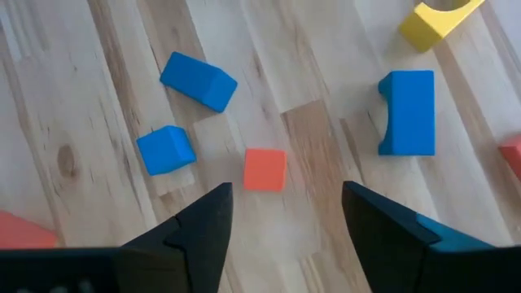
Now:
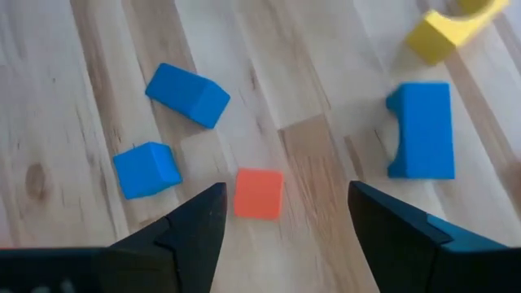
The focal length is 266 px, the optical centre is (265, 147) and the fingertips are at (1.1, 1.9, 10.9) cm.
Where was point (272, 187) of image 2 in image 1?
[276, 164]
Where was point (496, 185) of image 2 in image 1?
[473, 161]
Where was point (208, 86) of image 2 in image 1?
[217, 74]
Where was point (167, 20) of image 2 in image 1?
[177, 11]
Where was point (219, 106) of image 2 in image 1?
[227, 92]
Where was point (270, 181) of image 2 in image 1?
[274, 159]
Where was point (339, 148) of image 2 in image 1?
[335, 129]
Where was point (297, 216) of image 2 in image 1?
[298, 189]
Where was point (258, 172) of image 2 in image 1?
[263, 152]
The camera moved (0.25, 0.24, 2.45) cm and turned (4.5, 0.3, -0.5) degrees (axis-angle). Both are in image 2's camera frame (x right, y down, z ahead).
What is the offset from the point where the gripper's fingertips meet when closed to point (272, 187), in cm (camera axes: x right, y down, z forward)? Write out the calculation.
In image 1: (276, 164)
Lens distortion: small
Corrected for the turn = (276, 164) rotated by (-4.5, -0.3, 0.5) degrees = (274, 185)
Parallax in x = 274 - 272 = 2 px, too small to triangulate
Depth ≈ 16.6 cm
Right of the camera = (x - centre x) * depth / focal length = (272 - 265) * 16.6 / 266 = 0.4 cm
Down from the camera = (y - centre y) * depth / focal length = (187 - 147) * 16.6 / 266 = 2.5 cm
From the fingertips = (right, down, depth) - fingertips = (0.4, 2.5, 16.6) - (1.1, 1.9, 10.9) = (-0.7, 0.6, 5.7) cm
Between the fingers? no
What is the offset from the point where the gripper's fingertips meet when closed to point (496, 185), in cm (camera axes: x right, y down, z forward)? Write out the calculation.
In image 1: (473, 161)
Lens distortion: small
Corrected for the turn = (473, 161) rotated by (-4.5, -0.3, 0.5) degrees = (472, 184)
Parallax in x = 472 - 496 = -24 px
Pixels from centre = 472 - 265 = 207 px
Depth = (focal length * move right - pixels from centre * move ahead) / parallax = (266 * 0.25 - 207 * 2.45) / (-24) = (66.5 - 507.15) / (-24) = -440.65 / (-24) = 18.4 cm
Right of the camera ≈ 16.2 cm
Down from the camera ≈ 2.6 cm
From the fingertips = (right, down, depth) - fingertips = (16.2, 2.6, 18.4) - (1.1, 1.9, 10.9) = (15.1, 0.7, 7.5) cm
Between the fingers? no
